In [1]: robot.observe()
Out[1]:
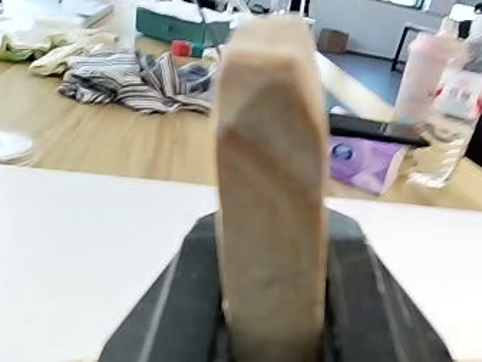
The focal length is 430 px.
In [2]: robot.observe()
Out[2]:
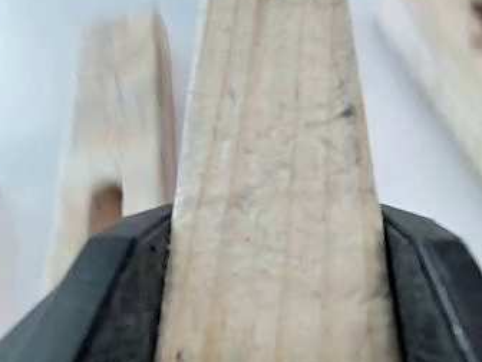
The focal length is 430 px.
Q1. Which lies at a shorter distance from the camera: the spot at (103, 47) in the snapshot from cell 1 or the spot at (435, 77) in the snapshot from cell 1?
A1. the spot at (435, 77) in the snapshot from cell 1

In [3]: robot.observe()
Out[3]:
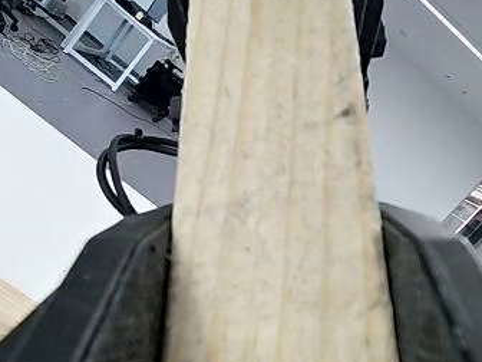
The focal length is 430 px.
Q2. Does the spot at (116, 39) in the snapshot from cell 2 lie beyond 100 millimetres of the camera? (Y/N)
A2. Y

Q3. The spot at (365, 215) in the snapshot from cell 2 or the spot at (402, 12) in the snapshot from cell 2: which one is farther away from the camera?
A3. the spot at (402, 12) in the snapshot from cell 2

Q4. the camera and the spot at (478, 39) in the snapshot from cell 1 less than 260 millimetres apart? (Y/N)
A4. N

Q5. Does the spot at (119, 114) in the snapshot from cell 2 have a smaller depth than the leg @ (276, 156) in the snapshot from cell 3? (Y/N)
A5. N

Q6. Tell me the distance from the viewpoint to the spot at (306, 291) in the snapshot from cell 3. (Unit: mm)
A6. 78 millimetres

